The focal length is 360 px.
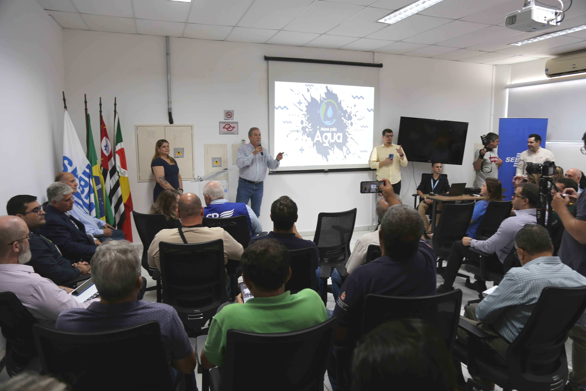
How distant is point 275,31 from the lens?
16.6ft

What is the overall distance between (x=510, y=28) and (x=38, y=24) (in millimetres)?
4880

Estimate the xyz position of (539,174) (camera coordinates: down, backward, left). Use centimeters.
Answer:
(-23, -383, -265)

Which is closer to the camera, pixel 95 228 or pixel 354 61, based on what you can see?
pixel 95 228

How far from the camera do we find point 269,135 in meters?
5.88

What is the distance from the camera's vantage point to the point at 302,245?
92.4 inches

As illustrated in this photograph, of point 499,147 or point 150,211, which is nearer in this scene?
point 150,211

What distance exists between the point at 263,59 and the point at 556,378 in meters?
5.36

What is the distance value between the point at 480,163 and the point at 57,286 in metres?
7.19

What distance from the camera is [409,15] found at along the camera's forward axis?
174 inches

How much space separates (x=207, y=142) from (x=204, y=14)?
1897mm

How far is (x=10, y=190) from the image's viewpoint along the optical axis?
10.0 feet

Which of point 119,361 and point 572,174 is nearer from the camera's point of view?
point 119,361

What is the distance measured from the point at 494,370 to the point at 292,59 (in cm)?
520

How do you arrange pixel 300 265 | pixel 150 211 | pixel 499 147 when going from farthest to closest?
pixel 499 147 > pixel 150 211 > pixel 300 265

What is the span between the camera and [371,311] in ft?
4.97

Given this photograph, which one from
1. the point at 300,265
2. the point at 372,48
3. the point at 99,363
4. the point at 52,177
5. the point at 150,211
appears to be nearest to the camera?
the point at 99,363

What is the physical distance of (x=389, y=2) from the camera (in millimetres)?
3988

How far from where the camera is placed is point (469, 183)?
751 cm

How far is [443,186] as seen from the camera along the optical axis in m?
6.36

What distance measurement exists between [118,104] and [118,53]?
2.32 feet

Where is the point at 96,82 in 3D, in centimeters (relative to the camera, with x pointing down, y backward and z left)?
(-159, -499, 276)

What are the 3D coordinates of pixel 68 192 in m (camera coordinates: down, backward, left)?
(-0.02, -2.95, 1.86)
